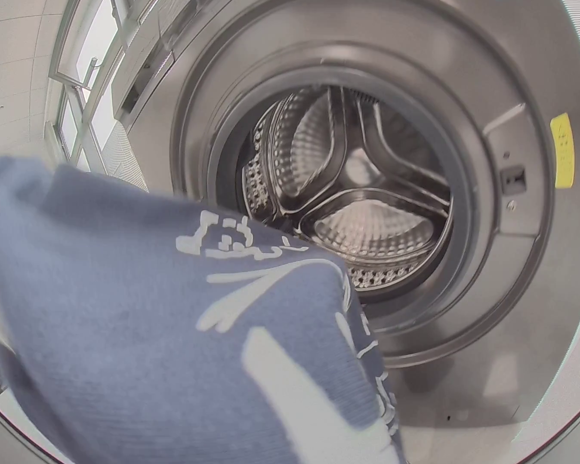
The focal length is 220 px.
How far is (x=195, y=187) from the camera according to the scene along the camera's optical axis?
1.025ft

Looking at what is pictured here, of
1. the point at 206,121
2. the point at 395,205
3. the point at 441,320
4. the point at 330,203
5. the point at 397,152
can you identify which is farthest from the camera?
the point at 330,203

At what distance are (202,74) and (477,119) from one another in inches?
10.97

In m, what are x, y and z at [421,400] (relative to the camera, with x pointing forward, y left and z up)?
(0.277, -0.212, -0.272)

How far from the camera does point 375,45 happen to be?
0.14m

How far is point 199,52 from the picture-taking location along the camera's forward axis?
0.652 feet

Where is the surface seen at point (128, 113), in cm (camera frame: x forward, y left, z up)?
(30.3, 27.9, 20.5)

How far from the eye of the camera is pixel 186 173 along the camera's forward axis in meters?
0.30

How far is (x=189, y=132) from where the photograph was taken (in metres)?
0.27

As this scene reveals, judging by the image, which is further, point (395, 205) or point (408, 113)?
point (395, 205)

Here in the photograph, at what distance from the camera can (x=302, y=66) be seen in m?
0.17

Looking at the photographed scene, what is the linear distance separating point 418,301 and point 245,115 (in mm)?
276

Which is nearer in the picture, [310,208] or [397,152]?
[397,152]

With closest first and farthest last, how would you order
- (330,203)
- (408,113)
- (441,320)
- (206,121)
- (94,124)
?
(408,113)
(441,320)
(206,121)
(330,203)
(94,124)

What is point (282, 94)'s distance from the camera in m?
0.19

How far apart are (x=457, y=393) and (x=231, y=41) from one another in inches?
21.07

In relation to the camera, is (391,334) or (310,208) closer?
(391,334)

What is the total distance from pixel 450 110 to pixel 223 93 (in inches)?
8.88

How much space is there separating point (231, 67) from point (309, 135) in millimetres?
320

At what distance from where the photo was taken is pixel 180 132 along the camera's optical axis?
27.3cm

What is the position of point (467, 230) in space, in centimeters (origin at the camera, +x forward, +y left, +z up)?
(16.6, -15.7, 0.0)

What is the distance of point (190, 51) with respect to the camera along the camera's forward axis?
20.0 centimetres

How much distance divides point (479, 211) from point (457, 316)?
0.392 feet
